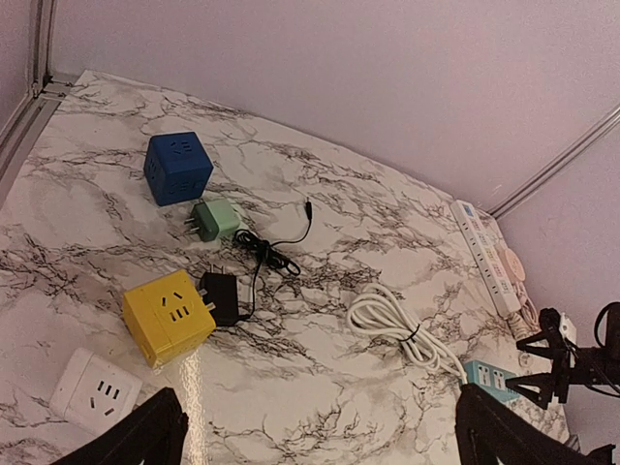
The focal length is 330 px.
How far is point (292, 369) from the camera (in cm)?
33.1
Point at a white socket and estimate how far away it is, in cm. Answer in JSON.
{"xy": [95, 394], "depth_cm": 17.5}
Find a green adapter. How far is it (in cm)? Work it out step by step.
Pixel: (214, 220)
Endpoints: (206, 202), (218, 238)
Size in the image = √((218 − 206)² + (238 − 202)²) = 38 px
Real size ≈ 4.3 cm
Depth = focal length × real size / size in the image = 330 × 4.3 / 38 = 37.3 cm
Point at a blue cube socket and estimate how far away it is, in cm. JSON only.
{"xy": [177, 164], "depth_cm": 32.2}
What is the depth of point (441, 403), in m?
0.411
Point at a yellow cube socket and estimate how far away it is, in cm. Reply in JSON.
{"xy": [169, 320], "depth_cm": 23.5}
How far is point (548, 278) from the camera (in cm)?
77.7
